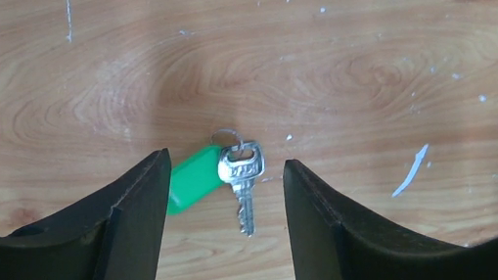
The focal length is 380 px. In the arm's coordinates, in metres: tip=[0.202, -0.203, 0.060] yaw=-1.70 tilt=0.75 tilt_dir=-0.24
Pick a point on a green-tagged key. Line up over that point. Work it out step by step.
Green-tagged key: at (195, 178)
Spot straight below the gripper: (215, 142)
Error right in the image ~ -0.011 m
Error up in the image ~ -0.019 m
Image right, in the arm's axes = (cos(yaw), sin(yaw)) = (cos(-1.70), sin(-1.70)) = (-0.129, -0.992)
Image up, in the arm's axes = (-sin(yaw), cos(yaw)) = (0.992, -0.129)
Move = error right * image right + error up * image up = -0.011 * (-0.129, -0.992) + (-0.019) * (0.992, -0.129) = (-0.017, 0.013) m
Target = tip + move = (0.202, -0.203) + (-0.017, 0.013) = (0.185, -0.190) m
Distance to move = sqrt((-0.017)**2 + 0.013**2) = 0.021 m
Already lined up (within 0.02 m)? 0.021 >= 0.02, so no
